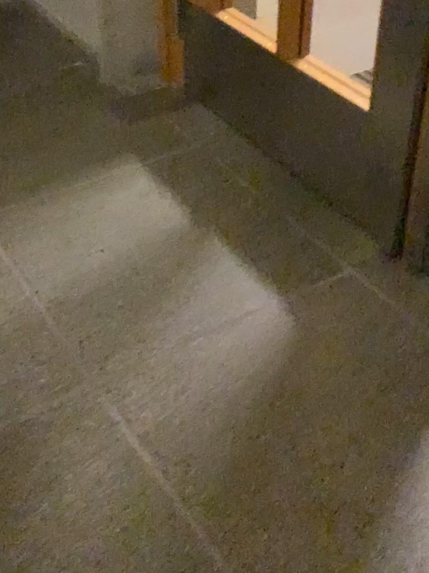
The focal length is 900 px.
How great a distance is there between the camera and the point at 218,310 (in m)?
2.04

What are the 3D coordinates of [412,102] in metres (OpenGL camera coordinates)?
(0.43, 0.40, -1.95)

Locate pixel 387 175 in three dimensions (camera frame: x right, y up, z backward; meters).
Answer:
(0.40, 0.26, -2.08)

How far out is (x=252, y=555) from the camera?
1.56 m

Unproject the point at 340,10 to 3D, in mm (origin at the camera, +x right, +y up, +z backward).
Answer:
(500, 1087, -3485)

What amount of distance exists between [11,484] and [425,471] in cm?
75

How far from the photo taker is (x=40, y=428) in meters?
1.77

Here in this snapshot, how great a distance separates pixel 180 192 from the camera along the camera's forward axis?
94.6 inches

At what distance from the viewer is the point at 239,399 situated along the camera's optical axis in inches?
72.3

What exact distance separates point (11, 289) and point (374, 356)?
834mm

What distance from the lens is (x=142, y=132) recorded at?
2.66 m

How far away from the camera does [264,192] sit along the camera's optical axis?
240 cm

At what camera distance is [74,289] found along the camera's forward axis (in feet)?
6.85

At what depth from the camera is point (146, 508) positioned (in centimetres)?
164
